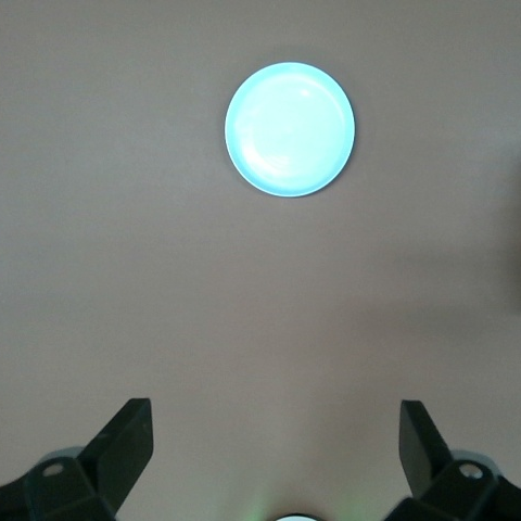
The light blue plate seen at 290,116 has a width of 18.6 cm.
